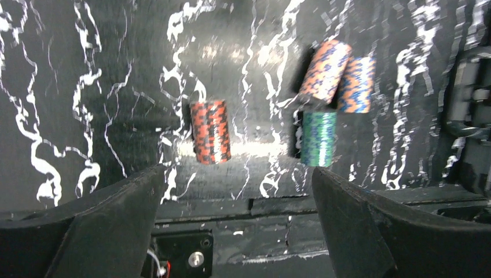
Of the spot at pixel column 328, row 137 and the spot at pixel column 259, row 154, the spot at pixel column 259, row 154 is lower.
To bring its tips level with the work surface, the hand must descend 16.0 centimetres.
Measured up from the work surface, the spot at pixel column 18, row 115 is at 0.0 centimetres.
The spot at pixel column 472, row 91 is 2.1 centimetres above the work surface.
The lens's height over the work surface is 29.8 centimetres.
